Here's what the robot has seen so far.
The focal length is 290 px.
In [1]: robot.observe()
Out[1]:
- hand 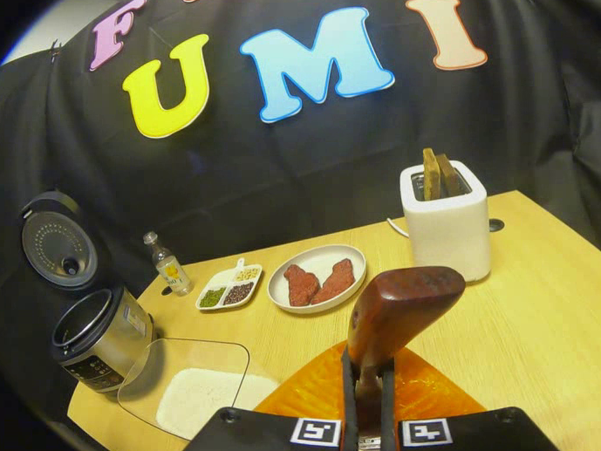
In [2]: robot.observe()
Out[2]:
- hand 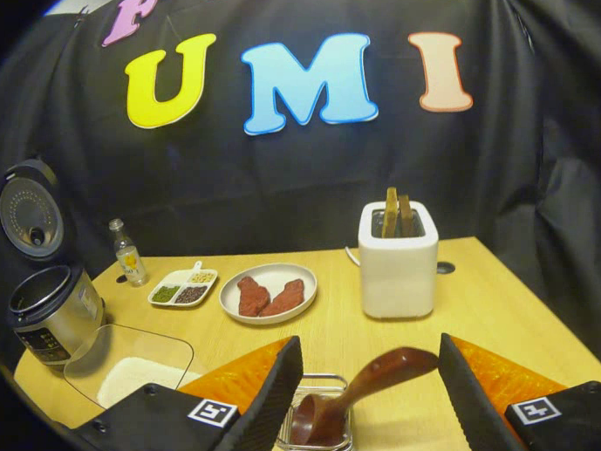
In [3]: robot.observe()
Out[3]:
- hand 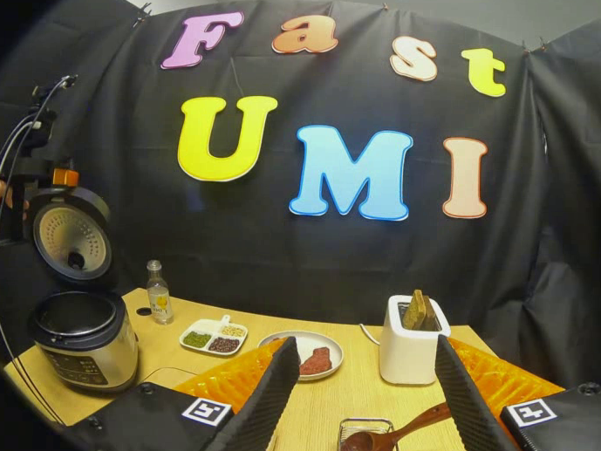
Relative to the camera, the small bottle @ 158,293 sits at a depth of 26.2 inches.
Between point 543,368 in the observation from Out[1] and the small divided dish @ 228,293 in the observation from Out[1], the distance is 23.1 inches.
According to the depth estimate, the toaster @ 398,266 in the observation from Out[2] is 14.7 inches from the camera.
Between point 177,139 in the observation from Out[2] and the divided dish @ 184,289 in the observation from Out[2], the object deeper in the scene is point 177,139 in the observation from Out[2].
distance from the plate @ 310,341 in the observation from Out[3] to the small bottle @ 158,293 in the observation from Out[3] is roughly 16.8 inches
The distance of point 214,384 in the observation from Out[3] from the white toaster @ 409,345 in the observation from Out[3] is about 17.9 inches.
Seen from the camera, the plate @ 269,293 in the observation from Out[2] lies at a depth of 21.6 inches.
